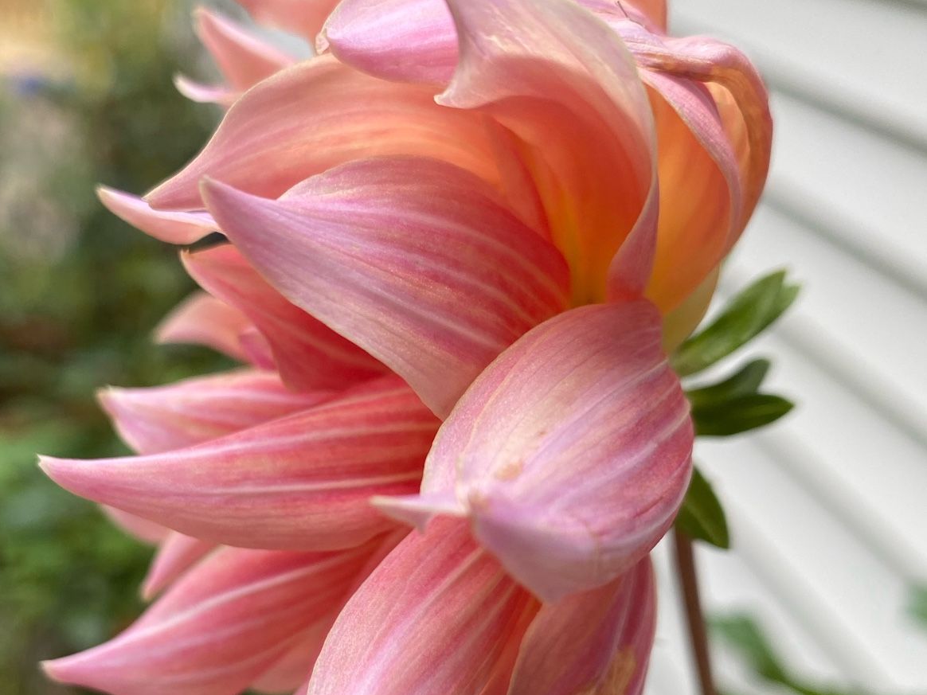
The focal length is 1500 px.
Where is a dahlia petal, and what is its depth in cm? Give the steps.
Pixel: (274, 475)
Endpoints: (60, 485), (427, 447)
Size in the image = √((427 - 60)² + (485 - 447)²) = 369 px
Real size ≈ 4.4 cm
Distance = focal length × real size / size in the image = 1500 × 4.4 / 369 = 17.9 cm
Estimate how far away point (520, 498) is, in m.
0.155
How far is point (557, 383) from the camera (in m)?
0.167
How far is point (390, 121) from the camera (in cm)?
18.3
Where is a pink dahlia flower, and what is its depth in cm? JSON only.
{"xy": [428, 370], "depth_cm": 17.1}
